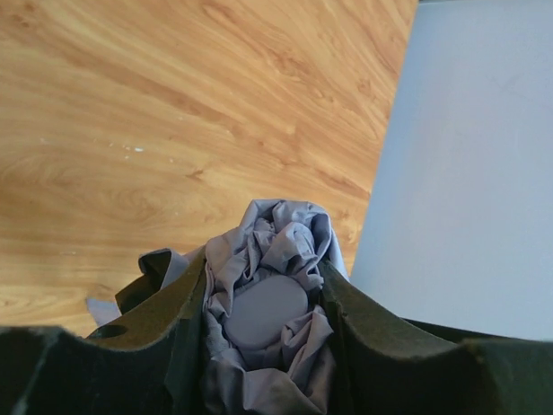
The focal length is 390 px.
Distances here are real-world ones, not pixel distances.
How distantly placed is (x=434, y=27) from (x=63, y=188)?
84.5 cm

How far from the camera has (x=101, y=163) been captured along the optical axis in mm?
307

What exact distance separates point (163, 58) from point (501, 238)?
26.85 inches

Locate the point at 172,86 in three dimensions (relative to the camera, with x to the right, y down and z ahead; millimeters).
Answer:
(-94, -109, 348)

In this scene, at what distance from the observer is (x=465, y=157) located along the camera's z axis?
78.4cm

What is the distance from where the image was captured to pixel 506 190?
739 millimetres

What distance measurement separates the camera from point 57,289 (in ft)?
0.97

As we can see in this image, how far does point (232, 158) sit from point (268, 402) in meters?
0.36

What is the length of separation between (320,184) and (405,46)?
40.3 cm

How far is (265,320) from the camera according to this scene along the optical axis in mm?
105

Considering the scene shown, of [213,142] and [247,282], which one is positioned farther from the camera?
[213,142]

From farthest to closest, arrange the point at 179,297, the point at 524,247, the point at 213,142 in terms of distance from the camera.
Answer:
the point at 524,247, the point at 213,142, the point at 179,297

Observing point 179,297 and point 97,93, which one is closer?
point 179,297

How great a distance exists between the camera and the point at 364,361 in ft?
0.21

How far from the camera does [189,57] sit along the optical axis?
35.7cm

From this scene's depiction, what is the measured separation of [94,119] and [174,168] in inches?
3.62

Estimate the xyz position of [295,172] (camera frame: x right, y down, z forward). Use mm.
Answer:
(27, -49, 555)

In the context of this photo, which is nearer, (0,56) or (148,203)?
(0,56)

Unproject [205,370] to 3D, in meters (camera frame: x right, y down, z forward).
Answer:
(-0.018, 0.040, 0.095)

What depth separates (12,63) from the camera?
24.1 cm

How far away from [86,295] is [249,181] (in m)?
0.22

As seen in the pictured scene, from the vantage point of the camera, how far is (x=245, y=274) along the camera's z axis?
11.3cm

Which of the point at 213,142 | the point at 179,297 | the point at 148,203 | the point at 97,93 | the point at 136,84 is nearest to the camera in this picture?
the point at 179,297
